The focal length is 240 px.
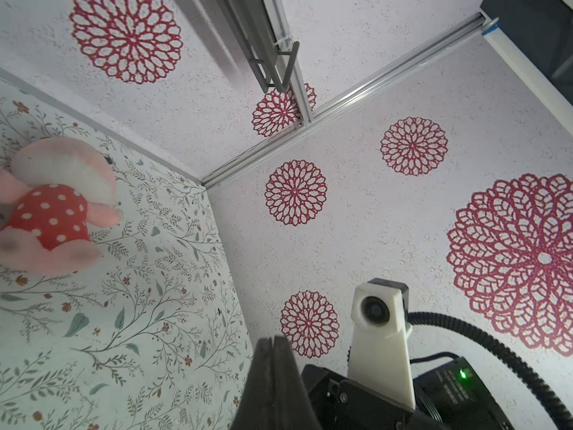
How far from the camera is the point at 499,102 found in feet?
2.212

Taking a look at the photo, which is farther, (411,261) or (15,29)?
(411,261)

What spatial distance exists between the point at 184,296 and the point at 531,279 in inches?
31.12

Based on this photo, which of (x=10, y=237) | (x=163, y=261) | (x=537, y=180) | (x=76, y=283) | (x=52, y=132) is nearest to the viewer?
(x=10, y=237)

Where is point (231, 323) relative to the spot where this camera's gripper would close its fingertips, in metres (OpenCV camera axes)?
(-0.139, 0.215, 0.531)

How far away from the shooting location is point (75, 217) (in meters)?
0.284

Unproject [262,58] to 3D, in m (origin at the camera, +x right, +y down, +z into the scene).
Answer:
(-0.044, -0.261, 0.425)

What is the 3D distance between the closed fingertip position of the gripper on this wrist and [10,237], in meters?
0.308

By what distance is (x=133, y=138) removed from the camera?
1.891 feet

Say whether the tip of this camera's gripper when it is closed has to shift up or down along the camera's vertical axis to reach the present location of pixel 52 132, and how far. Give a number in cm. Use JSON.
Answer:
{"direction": "up", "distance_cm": 17.8}

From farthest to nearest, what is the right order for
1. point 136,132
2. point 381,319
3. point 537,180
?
point 537,180 > point 136,132 > point 381,319

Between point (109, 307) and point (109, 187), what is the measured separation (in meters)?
0.168

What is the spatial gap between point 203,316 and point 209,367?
9.5 cm

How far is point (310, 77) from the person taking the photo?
0.654 m

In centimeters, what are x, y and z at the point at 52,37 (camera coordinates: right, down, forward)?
(-37.4, -26.7, 36.0)

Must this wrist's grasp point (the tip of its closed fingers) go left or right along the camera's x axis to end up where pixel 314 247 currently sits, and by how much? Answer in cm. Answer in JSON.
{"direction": "right", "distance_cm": 8.8}

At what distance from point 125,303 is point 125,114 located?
396 millimetres

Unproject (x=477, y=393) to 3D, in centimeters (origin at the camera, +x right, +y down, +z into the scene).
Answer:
(16.1, 14.1, 21.4)

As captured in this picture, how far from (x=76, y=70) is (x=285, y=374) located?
58.9cm

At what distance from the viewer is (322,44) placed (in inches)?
22.72

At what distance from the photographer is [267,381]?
0.235 feet

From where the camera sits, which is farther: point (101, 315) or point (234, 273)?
point (234, 273)

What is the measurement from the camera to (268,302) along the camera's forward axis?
749mm

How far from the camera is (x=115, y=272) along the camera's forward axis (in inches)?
14.91

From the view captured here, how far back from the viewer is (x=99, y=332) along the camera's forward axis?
0.319 meters

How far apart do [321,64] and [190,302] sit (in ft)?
2.070
